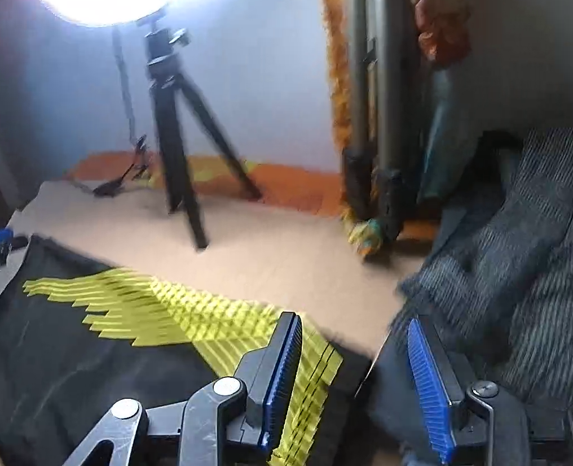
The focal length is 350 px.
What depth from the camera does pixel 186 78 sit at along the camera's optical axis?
28.0cm

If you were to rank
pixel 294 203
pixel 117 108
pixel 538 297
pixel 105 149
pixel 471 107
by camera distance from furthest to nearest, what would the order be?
pixel 105 149 > pixel 117 108 > pixel 294 203 > pixel 471 107 > pixel 538 297

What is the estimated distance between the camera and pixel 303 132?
0.371 meters

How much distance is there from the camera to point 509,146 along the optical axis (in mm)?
237

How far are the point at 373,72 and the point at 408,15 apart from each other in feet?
0.169

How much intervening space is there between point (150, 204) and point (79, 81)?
360mm

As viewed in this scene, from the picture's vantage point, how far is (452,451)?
2.23 inches

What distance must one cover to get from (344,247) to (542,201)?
0.168 m

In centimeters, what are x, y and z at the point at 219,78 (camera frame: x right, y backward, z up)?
(-8.6, -38.0, 18.0)

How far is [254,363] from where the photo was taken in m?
0.089

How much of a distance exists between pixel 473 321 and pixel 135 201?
42.4 cm

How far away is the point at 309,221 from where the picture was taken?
0.333m

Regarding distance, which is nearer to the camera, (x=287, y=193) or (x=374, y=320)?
(x=374, y=320)

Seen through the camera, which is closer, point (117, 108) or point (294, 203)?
point (294, 203)

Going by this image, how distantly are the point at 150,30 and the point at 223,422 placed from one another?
300 mm

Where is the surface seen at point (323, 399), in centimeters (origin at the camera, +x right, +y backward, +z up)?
(1.6, -16.2, -8.4)

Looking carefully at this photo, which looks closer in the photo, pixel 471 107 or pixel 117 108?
pixel 471 107

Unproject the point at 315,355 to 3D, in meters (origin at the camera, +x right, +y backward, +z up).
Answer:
(0.014, -0.178, -0.065)

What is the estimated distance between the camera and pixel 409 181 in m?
0.252

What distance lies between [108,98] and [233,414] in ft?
1.992

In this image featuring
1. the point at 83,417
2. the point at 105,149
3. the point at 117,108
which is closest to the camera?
the point at 83,417

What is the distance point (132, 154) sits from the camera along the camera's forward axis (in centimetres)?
55.9

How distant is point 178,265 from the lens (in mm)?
326
